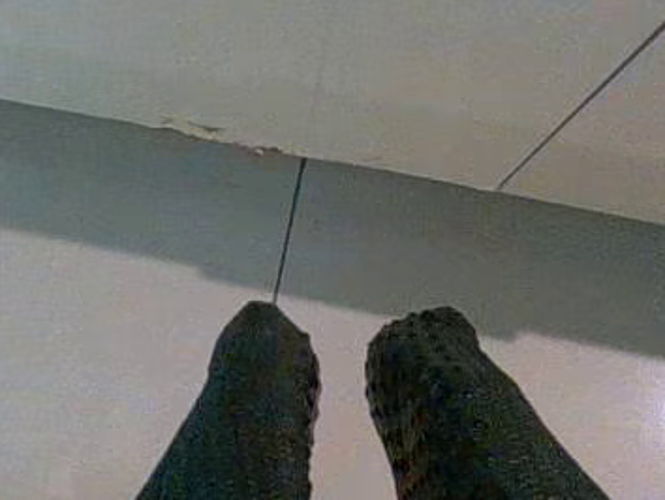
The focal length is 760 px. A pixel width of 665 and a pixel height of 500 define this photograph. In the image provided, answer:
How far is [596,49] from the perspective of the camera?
38.4cm

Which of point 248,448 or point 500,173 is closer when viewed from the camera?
point 248,448

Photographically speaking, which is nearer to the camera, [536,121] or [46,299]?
[536,121]

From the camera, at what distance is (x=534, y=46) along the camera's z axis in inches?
15.30

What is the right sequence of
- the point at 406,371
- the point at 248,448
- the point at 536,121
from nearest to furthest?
the point at 248,448 < the point at 406,371 < the point at 536,121

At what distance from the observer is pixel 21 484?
0.622 metres

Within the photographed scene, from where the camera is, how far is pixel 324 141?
0.579 m

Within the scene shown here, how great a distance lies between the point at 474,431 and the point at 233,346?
0.094ft

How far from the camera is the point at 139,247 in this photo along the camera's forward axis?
26.10 inches

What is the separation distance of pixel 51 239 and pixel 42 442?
0.178 metres

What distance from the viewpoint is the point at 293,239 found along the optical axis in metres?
0.670

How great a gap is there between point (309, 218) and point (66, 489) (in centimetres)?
31.4

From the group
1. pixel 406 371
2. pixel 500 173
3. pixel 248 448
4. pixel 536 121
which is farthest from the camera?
pixel 500 173

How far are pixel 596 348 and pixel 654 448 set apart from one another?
10.0cm

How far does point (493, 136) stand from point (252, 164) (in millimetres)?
242

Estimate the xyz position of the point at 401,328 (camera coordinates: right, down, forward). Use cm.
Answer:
(0.9, 1.0, 9.8)

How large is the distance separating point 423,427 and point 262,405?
1.8 cm

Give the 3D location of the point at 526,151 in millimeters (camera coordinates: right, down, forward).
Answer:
(134, -68, 534)

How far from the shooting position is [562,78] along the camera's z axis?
0.417 m

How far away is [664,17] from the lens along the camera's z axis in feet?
1.142

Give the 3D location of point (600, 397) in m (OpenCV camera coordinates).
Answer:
(0.236, 0.131, 0.672)

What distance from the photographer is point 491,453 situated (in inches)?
2.72
